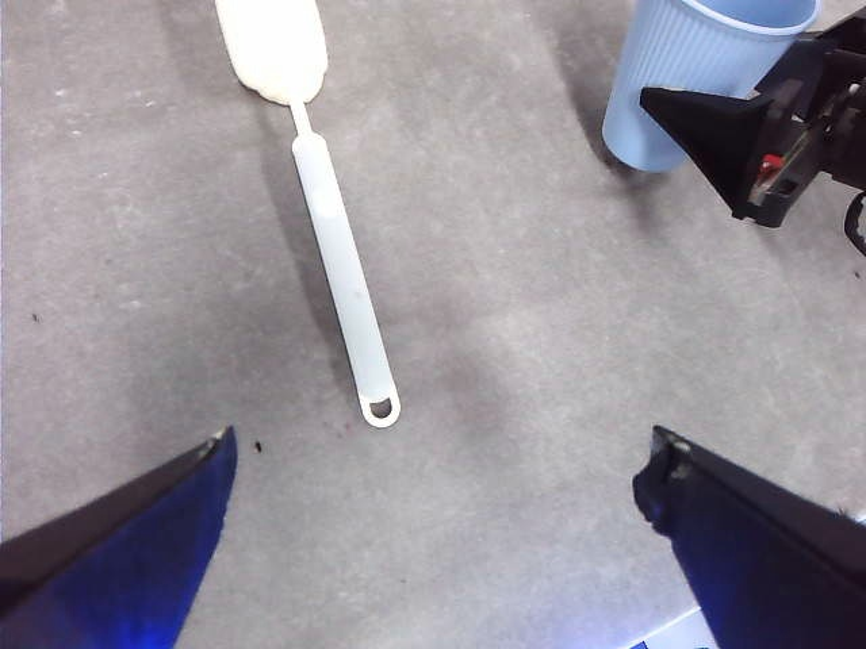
(1) What is the depth gap between the gripper fingertips and the brush handle at (x=340, y=257), along the approach direction only? No need to be exact. Answer in a sentence.
Solution: Projected onto the approach axis, the distance from the fingertips to the brush handle at (x=340, y=257) comes to 20 cm.
(2) Camera view: the brush handle at (x=340, y=257) left or right of the gripper? Answer in a sentence.
Solution: The lateral correction needed for the brush handle at (x=340, y=257) is to the left.
